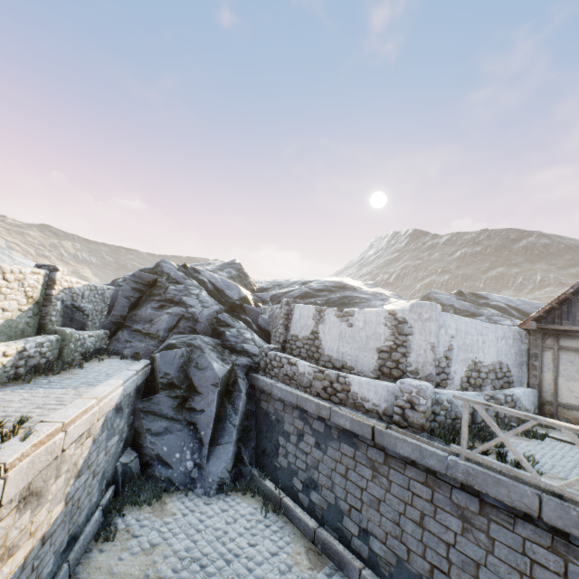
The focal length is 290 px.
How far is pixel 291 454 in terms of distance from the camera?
9.07 metres

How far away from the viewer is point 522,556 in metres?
4.74

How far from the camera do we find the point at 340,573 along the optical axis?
6645 millimetres

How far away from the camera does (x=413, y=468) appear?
20.9 ft

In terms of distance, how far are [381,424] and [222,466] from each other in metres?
5.50

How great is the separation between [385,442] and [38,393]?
804cm

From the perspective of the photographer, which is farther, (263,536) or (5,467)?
(263,536)

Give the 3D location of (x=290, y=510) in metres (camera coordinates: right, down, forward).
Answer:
(0.04, 6.25, 8.18)

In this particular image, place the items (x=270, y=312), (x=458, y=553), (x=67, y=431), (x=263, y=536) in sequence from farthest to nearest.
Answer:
(x=270, y=312), (x=263, y=536), (x=458, y=553), (x=67, y=431)

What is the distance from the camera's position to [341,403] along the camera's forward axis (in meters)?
8.41

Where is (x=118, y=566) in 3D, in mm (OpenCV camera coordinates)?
(-3631, 5904, 6164)

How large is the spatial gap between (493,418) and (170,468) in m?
9.78

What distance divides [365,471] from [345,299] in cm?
1662

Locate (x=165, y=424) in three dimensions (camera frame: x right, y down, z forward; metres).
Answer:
(-4.15, 4.51, 9.65)

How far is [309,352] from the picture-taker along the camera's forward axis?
36.4ft

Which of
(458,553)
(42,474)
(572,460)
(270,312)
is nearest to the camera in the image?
(42,474)

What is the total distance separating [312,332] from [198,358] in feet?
14.5

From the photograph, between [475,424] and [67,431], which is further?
[475,424]

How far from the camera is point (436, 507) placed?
19.1ft

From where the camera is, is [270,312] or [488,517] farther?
[270,312]

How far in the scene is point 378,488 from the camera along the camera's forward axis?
22.3 feet

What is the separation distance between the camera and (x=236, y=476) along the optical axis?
9672 mm

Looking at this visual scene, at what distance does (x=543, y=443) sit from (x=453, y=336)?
3170mm
